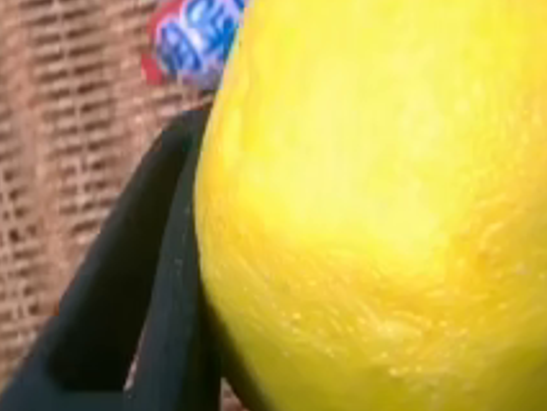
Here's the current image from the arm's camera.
**Question:** Estimate depth: the yellow lemon at pixel 463,163.
**Answer:** 7.6 centimetres.

**Question:** I want to know how far point 509,222 is from the camera.
**Answer:** 7.6 centimetres.

**Question:** Is point 26,78 or point 412,62 the nearer one?
**Answer:** Point 412,62.

**Question:** Need depth of point 327,278 from the camera.
**Answer:** 8.5 centimetres.

